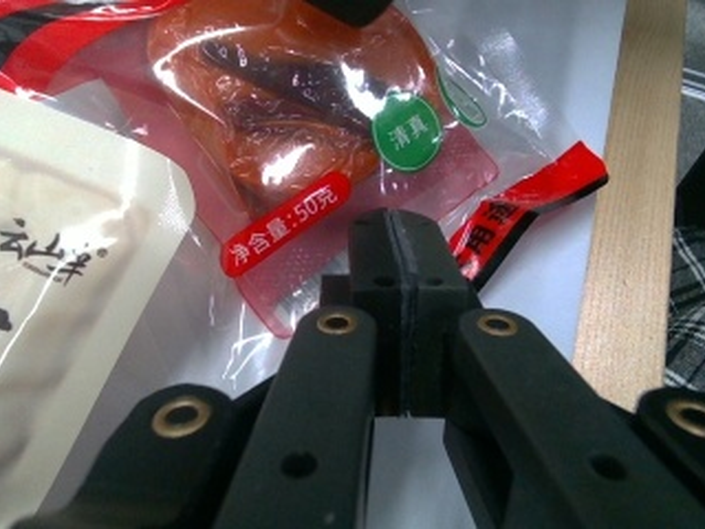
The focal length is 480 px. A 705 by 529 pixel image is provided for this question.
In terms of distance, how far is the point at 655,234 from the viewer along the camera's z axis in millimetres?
150

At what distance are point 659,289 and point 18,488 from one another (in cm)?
16.3

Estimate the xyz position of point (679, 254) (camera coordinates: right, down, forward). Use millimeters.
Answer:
(162, -5, 234)

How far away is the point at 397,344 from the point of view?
0.082 m

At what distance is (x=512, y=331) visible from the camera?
7.6 cm

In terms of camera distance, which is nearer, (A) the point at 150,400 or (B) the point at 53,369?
(A) the point at 150,400

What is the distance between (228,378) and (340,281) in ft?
0.106

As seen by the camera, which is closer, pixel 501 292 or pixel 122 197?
pixel 122 197

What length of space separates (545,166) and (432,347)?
0.071m

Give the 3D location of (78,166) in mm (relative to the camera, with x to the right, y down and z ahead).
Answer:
(-56, -20, 98)

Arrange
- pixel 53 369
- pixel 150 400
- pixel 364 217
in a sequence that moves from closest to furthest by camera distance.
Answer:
1. pixel 150 400
2. pixel 53 369
3. pixel 364 217

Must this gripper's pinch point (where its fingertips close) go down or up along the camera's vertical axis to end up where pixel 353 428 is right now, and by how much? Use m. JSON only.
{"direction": "down", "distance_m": 0.017}

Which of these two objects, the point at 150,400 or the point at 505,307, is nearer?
the point at 150,400

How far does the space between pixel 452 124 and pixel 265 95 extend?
0.052 m

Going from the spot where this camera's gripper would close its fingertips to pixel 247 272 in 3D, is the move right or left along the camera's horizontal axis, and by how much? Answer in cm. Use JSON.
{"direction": "left", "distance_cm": 3.4}

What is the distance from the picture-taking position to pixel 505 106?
0.486 ft

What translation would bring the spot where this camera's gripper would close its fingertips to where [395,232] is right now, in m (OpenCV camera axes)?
(-0.002, -0.009, -0.009)

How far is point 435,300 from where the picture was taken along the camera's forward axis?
8.1 cm

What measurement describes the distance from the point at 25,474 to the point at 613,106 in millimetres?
195

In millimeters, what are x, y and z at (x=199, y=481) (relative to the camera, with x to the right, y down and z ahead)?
(-16, 23, 51)

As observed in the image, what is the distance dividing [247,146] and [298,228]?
0.078ft

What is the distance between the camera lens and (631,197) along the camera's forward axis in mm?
153

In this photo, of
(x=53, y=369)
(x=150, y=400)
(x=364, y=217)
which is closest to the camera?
(x=150, y=400)

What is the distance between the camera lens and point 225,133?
112mm

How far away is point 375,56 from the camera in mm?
133

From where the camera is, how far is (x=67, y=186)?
0.096m

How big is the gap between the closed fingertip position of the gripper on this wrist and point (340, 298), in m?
0.025
